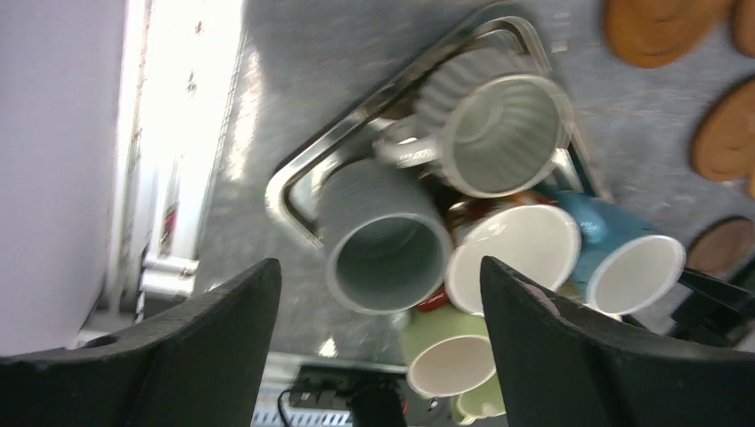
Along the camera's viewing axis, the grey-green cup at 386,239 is 34.0 cm out.
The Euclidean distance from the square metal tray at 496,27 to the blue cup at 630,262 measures 21.6 cm.
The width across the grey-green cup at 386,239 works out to 8.4 cm.
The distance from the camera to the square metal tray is 29.3 cm.
